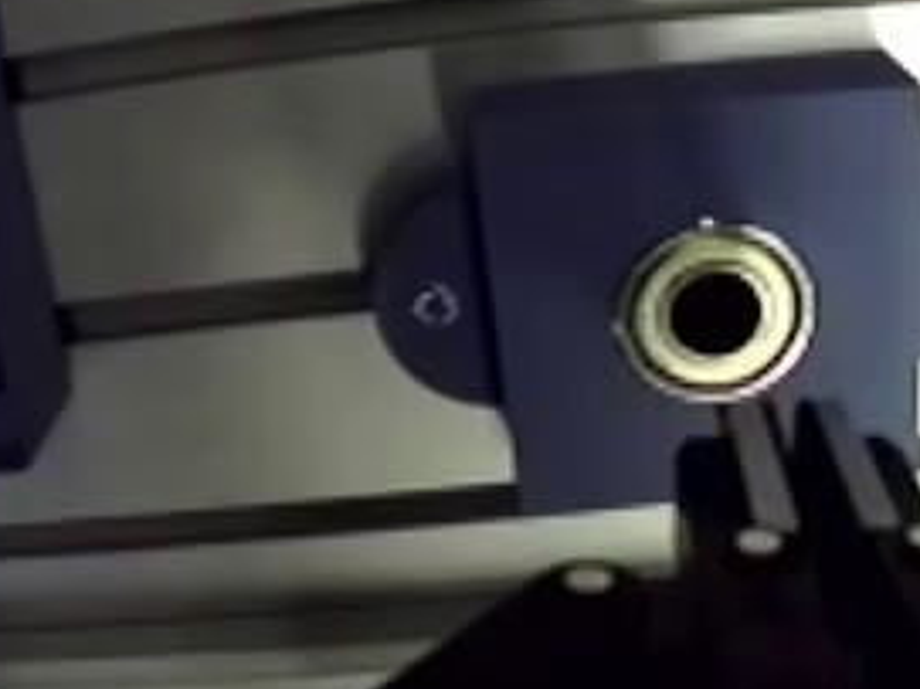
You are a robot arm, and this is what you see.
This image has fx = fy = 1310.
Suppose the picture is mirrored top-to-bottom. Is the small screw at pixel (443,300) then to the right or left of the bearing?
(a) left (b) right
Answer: a
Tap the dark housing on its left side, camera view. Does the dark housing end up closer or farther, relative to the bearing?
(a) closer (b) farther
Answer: b
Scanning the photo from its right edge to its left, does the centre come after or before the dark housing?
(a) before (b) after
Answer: b
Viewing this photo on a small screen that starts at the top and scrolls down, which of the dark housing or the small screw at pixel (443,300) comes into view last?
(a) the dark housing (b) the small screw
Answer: b
